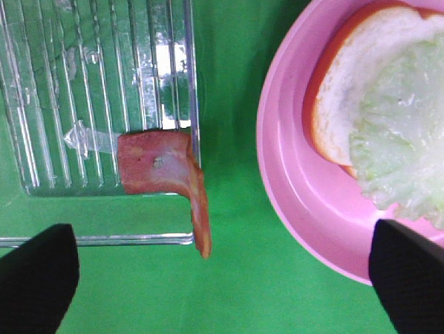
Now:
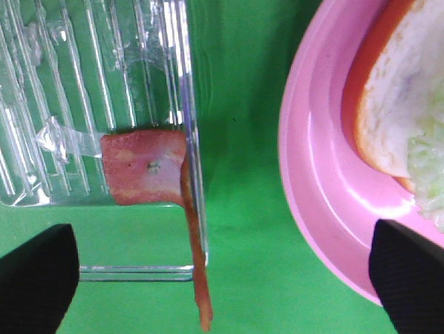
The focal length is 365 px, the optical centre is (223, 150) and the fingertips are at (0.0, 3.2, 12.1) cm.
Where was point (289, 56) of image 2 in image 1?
[263, 77]
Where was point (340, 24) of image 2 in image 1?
[298, 54]
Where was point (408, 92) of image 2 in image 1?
[346, 101]
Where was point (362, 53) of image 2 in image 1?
[315, 74]
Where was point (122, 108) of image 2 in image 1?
[136, 114]
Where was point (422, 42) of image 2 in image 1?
[353, 66]
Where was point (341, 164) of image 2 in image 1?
[303, 159]
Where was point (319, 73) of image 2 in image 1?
[285, 89]
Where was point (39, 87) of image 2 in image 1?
[71, 97]
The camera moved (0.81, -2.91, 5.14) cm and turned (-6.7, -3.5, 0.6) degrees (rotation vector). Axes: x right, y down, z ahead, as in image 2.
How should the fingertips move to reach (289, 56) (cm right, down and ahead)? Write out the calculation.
Same point in image 1: (263, 77)
Lens distortion: small
With the camera's turn undone = (263, 77) rotated by (6.7, 3.5, -0.6) degrees = (286, 30)
Disparity in y = 30 − 56 = -26 px
Pixels from centre = 30 − 150 = -120 px
Depth = (focal length × move down − pixels from centre × move ahead) ÷ disparity = (365 × (-2.91) − (-120) × 5.14) ÷ (-26) = (-1062.15 − (-616.8)) ÷ (-26) = -445.35 ÷ (-26) = 17.1 cm
Right of the camera = (x − centre x) × depth ÷ focal length = (289 − 223) × 17.1 ÷ 365 = 3.1 cm
Down from the camera = (y − centre y) × depth ÷ focal length = (56 − 150) × 17.1 ÷ 365 = -4.4 cm
From the fingertips = (right, down, depth) − fingertips = (3.1, -4.4, 17.1) − (0.0, 3.2, 12.1) = (3.1, -7.6, 5.0) cm
Between the fingers? no
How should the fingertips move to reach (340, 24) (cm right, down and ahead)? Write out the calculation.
Same point in image 1: (298, 54)
Lens distortion: small
With the camera's turn undone = (298, 54) rotated by (6.7, 3.5, -0.6) degrees = (324, 4)
Disparity in y = 4 − 24 = -20 px
Pixels from centre = 4 − 150 = -146 px
Depth = (focal length × move down − pixels from centre × move ahead) ÷ disparity = (365 × (-2.91) − (-146) × 5.14) ÷ (-20) = (-1062.15 − (-750.44)) ÷ (-20) = -311.71 ÷ (-20) = 15.6 cm
Right of the camera = (x − centre x) × depth ÷ focal length = (340 − 223) × 15.6 ÷ 365 = 5.0 cm
Down from the camera = (y − centre y) × depth ÷ focal length = (24 − 150) × 15.6 ÷ 365 = -5.4 cm
From the fingertips = (right, down, depth) − fingertips = (5.0, -5.4, 15.6) − (0.0, 3.2, 12.1) = (5.0, -8.6, 3.5) cm
Between the fingers? no
